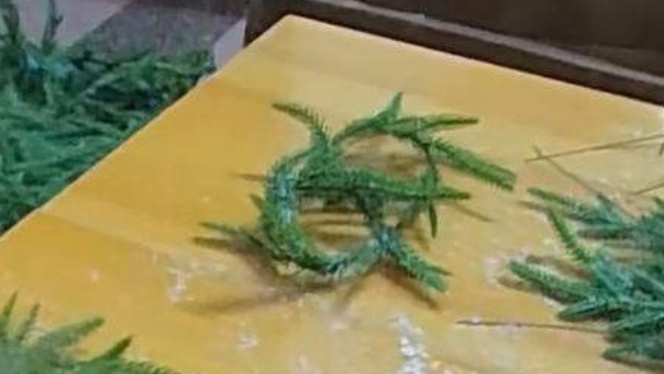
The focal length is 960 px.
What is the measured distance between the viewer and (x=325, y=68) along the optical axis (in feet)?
2.226

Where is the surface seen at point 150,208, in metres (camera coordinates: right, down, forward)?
(-0.101, 0.012, 0.541)

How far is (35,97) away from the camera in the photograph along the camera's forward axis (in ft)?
3.230

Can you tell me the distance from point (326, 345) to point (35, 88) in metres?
0.632

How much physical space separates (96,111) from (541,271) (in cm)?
59.0

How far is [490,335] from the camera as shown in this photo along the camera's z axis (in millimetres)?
464

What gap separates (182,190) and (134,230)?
44 mm

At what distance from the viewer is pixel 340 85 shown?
66.1 centimetres

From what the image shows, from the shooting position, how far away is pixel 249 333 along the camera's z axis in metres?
0.464

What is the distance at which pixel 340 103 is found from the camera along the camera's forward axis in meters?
0.659

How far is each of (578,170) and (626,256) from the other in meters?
0.088

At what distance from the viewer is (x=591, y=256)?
51.3 cm

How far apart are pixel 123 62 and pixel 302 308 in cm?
58.6

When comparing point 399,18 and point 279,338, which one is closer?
point 279,338

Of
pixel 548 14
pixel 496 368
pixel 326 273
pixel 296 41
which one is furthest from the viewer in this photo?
pixel 548 14

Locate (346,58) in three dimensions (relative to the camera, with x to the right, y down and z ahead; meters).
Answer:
(0.011, -0.093, 0.693)

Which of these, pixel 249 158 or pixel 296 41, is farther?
pixel 296 41

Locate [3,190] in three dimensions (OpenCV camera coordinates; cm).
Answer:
(-25.3, 0.2, 75.2)

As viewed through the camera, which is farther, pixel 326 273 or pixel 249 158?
pixel 249 158

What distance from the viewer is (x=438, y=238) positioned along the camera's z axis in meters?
0.517

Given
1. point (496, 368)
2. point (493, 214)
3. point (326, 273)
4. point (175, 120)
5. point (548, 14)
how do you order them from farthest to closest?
point (548, 14)
point (175, 120)
point (493, 214)
point (326, 273)
point (496, 368)

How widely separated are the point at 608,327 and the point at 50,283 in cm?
27.7

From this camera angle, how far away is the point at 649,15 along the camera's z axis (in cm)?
120.9
